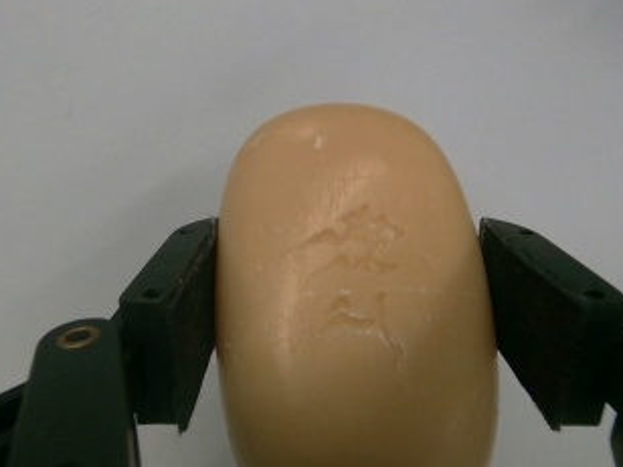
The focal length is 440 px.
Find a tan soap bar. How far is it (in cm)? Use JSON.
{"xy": [359, 350], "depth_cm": 7.4}
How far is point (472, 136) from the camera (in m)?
0.19
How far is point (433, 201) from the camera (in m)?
0.09
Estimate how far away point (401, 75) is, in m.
0.20
